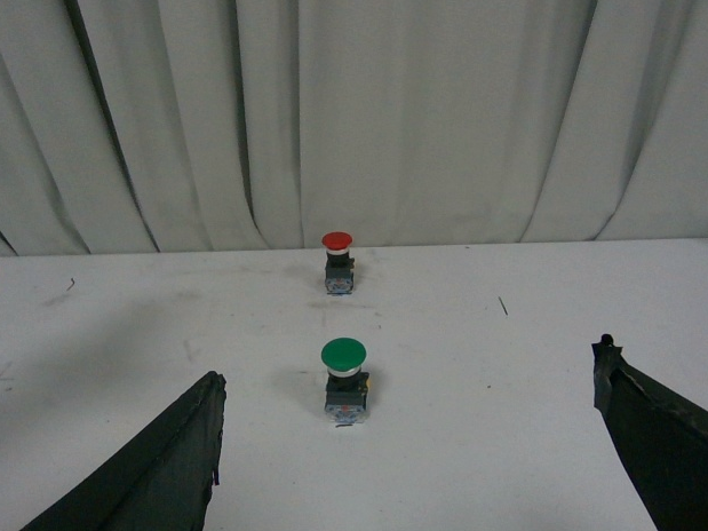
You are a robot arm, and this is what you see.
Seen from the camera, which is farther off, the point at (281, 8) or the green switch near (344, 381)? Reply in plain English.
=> The farther one is the point at (281, 8).
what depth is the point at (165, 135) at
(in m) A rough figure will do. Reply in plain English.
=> I'd say 0.59 m.
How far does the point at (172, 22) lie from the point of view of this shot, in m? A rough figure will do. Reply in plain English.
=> It's roughly 0.51 m from the lens.
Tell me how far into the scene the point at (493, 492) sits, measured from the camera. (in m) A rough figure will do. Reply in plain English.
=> Its depth is about 0.35 m.
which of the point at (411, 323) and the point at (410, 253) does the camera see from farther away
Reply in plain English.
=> The point at (410, 253) sits farther back.
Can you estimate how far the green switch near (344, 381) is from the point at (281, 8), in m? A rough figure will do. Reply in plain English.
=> That's roughly 0.41 m.
